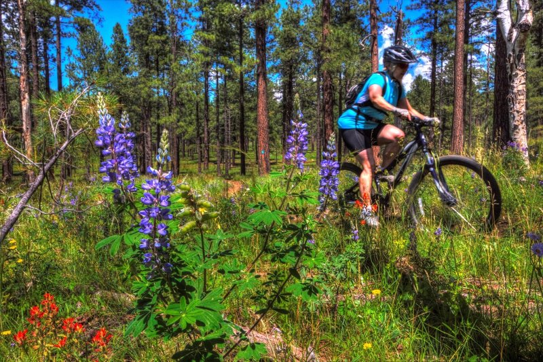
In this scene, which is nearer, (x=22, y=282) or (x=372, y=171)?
(x=22, y=282)

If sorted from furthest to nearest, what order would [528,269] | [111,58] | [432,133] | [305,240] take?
[111,58] > [432,133] > [528,269] > [305,240]

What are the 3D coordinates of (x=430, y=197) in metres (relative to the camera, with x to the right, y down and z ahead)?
(1.88, 0.20, 3.53)

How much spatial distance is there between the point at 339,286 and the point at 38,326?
187cm

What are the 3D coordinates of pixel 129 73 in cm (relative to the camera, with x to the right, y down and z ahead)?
(-1191, -904, 2505)

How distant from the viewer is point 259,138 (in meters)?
12.3

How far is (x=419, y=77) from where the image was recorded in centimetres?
4175

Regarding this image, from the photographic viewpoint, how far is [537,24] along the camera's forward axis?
83.5 feet

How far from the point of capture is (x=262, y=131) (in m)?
12.2

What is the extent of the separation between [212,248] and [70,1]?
18686 mm

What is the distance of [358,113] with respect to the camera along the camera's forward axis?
134 inches

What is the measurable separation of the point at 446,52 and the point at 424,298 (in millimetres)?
28052

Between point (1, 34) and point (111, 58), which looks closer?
point (1, 34)

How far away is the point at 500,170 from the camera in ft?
14.2

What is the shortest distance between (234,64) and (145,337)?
16.4 meters

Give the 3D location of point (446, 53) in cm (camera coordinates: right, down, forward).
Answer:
(1417, -1029, 2425)

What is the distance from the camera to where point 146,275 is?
1238 millimetres

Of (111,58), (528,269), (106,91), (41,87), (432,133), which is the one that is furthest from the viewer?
(41,87)

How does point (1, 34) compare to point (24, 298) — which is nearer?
point (24, 298)

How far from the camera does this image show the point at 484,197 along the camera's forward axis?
301 centimetres

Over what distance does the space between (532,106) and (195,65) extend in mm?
35425

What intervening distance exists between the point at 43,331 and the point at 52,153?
259 cm

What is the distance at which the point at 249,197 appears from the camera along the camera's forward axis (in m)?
4.75
